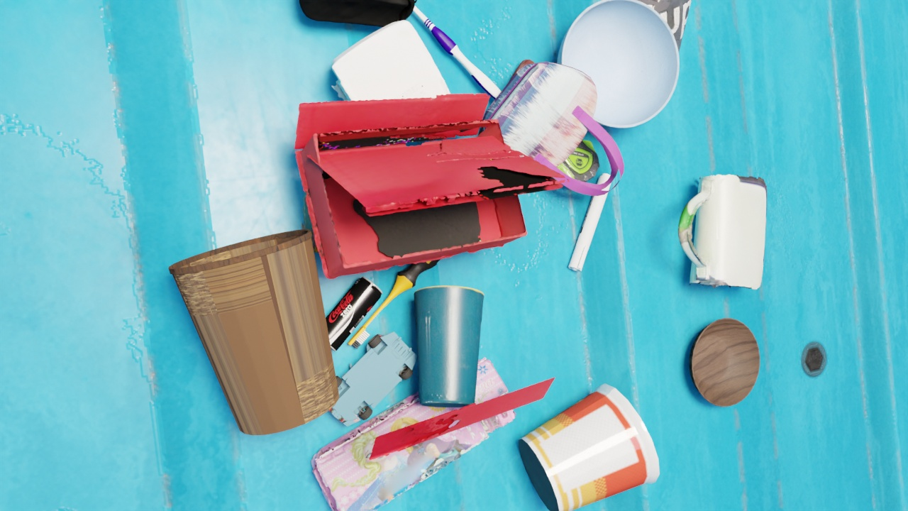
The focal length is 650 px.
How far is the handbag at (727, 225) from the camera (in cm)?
85.1
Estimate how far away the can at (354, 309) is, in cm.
70.0
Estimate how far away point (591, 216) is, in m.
0.817
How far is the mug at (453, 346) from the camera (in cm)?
70.4
